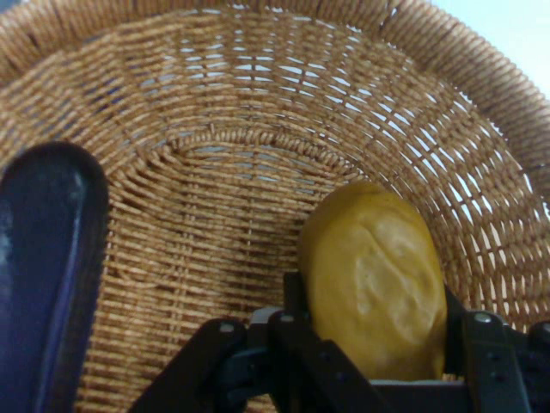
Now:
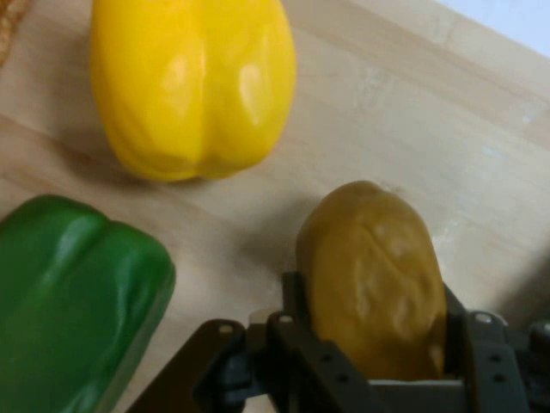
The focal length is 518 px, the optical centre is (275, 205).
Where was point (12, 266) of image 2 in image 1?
out of view
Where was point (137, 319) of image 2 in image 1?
out of view
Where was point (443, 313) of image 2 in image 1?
moved
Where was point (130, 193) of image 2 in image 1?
out of view
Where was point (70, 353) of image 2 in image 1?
out of view
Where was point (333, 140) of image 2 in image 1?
out of view
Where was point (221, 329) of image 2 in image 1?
on the gripper
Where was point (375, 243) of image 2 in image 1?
moved
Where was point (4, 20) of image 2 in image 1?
out of view
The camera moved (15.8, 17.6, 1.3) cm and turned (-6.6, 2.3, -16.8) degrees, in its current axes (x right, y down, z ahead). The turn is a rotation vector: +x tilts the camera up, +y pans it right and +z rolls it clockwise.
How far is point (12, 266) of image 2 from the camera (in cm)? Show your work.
In image 1: out of view, so can't triangulate
Estimated depth ≈ 16.2 cm
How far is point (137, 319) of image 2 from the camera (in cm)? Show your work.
In image 1: out of view, so can't triangulate
Estimated depth ≈ 16.9 cm
